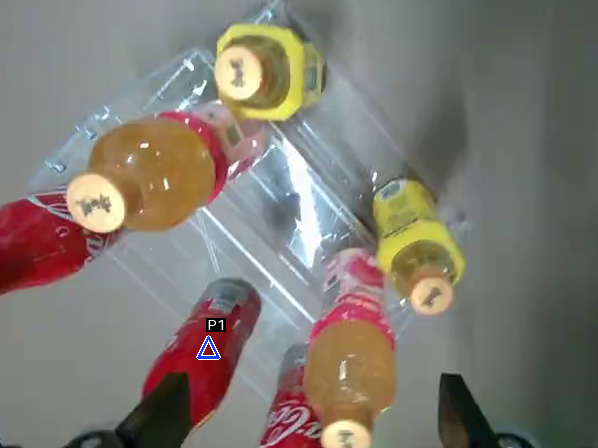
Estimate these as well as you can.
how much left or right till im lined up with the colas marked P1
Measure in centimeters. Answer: 8.4 centimetres left
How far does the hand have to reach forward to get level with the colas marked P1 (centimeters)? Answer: about 12.8 centimetres
